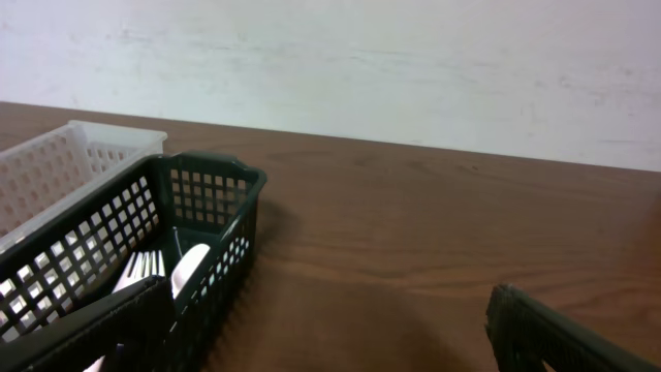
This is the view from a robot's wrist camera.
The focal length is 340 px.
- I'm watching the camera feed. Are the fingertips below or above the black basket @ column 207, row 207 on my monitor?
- Below.
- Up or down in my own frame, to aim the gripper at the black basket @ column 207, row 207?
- Down.
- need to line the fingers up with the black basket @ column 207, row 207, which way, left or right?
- Left.
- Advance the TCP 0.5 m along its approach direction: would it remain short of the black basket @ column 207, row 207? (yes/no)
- No.
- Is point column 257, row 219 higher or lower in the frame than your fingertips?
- Higher.
